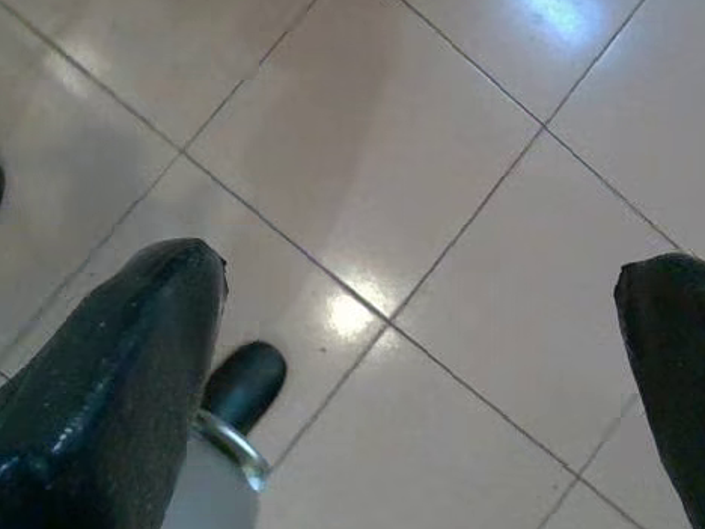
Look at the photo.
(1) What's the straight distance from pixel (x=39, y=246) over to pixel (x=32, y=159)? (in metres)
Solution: 0.090 m.
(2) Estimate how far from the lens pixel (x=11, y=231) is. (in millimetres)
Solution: 618 mm.
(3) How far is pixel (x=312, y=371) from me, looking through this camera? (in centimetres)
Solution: 66.7 cm.
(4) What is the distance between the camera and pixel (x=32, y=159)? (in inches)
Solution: 24.4 in.
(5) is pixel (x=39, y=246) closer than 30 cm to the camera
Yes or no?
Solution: No.
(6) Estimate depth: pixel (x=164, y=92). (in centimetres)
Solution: 63.9 cm.
